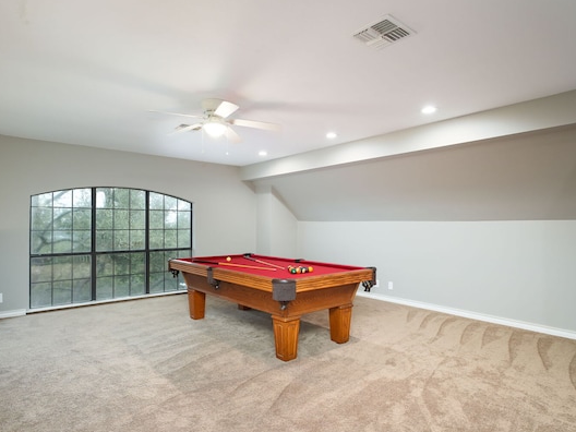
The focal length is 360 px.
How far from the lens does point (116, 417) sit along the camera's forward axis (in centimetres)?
232

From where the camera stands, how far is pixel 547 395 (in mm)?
2584

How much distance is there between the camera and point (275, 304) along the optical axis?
330 cm

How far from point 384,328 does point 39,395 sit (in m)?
3.36

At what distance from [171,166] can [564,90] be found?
5441 millimetres

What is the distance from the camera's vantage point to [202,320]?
461cm

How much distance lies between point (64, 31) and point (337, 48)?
67.6 inches

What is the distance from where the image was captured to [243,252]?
7.22 metres

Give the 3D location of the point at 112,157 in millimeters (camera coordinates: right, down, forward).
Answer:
(-2745, -914, 5665)

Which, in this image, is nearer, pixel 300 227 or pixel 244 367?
pixel 244 367

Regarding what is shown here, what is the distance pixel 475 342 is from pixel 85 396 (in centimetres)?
362

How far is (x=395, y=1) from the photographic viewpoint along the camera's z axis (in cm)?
193

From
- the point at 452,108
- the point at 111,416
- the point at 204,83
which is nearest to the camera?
the point at 111,416

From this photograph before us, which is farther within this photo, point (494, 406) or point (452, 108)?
point (452, 108)

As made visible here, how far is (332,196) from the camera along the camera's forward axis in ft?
20.6

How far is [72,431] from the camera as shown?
2162mm

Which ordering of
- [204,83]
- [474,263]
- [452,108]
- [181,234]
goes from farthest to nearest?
[181,234], [474,263], [452,108], [204,83]

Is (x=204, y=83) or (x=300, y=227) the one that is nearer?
(x=204, y=83)

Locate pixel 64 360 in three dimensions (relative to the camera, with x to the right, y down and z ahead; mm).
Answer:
(-2032, 1318, 3278)

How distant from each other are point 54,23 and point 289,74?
1.57 meters

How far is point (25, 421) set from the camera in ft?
7.46

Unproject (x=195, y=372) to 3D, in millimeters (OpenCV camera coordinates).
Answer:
(-770, 1309, 3002)

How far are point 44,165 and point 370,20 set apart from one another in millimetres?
4955
